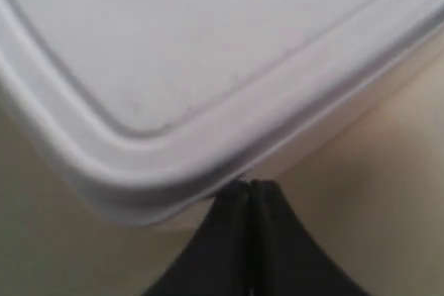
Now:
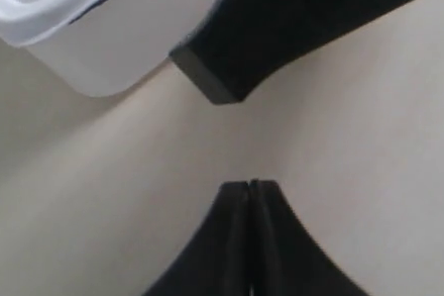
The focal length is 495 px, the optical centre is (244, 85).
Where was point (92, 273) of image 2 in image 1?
out of view
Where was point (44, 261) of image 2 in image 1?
out of view
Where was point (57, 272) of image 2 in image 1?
out of view
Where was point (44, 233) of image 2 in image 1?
out of view
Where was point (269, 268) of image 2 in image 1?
on the gripper
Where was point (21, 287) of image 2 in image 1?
out of view
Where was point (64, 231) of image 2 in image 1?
out of view
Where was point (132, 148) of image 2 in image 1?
out of view
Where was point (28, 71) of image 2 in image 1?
out of view
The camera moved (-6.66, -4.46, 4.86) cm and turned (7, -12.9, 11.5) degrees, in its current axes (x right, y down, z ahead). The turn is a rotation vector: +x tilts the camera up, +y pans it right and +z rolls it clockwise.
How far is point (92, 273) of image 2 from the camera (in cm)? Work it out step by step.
In image 1: out of view, so can't triangulate
Estimated depth ≈ 18.6 cm
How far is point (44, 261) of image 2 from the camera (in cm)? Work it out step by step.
In image 1: out of view, so can't triangulate
Estimated depth ≈ 19.5 cm
